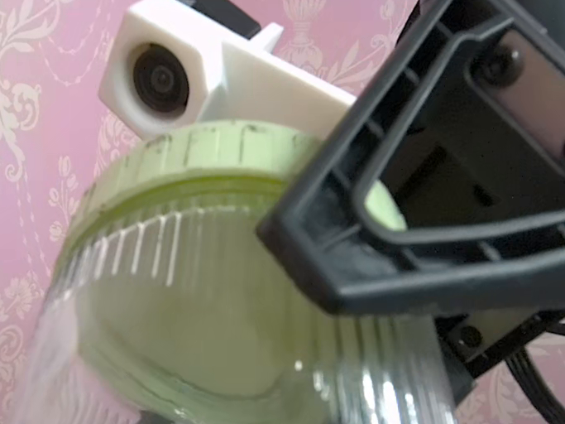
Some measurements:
Measure how far the spot at pixel column 149, row 46 and the spot at pixel column 94, row 154 are from each other. Answer in cm. Tell me briefly.
Answer:
Straight line: 58.9 centimeters.
Which sits further from the lens, the spot at pixel column 17, row 182 or the spot at pixel column 94, row 154? Tell me briefly.
Answer:
The spot at pixel column 94, row 154 is more distant.
Depth to the spot at pixel column 350, row 225, please. Answer in cm. Tell me briefly.
Answer:
It's roughly 8.5 centimeters from the lens.
Is the spot at pixel column 367, row 7 at less than 140 centimeters from the camera?
Answer:
Yes
How far is the spot at pixel column 17, row 182 away from the spot at pixel column 6, row 76? Answer in cm. Tell me briefly.
Answer:
approx 10.4 centimeters
What's the depth to the spot at pixel column 149, row 46? Answer in cm. Tell me briefly.
Answer:
Its depth is about 17.6 centimeters.
Between the spot at pixel column 350, row 225 and the spot at pixel column 367, row 7, what's the distance? Answer in cm. Tell me briefly.
Answer:
That's roughly 72.3 centimeters.
